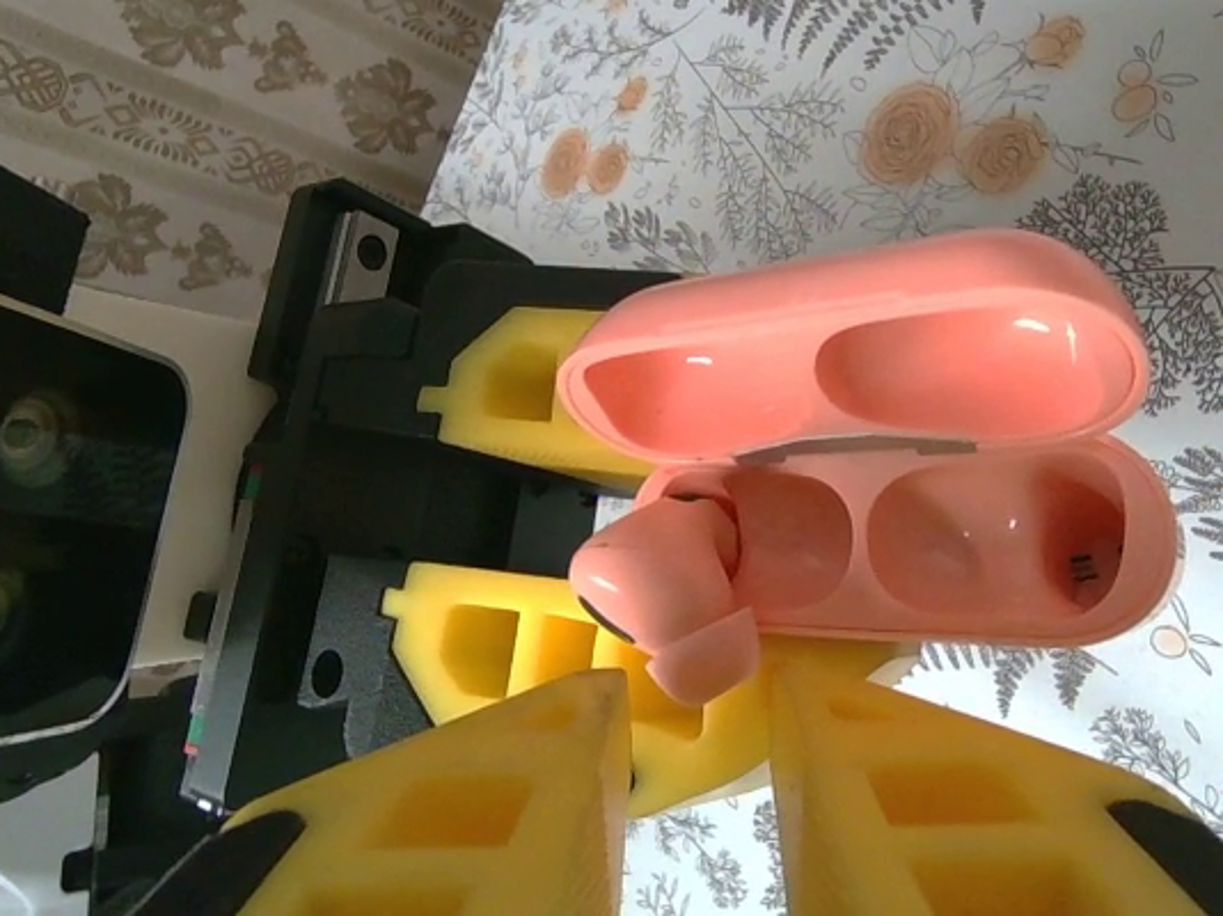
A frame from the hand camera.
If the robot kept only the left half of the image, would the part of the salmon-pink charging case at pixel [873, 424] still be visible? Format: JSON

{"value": "no"}

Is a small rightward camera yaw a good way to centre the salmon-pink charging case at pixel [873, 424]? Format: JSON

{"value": "yes"}

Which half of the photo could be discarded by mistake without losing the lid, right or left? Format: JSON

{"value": "left"}

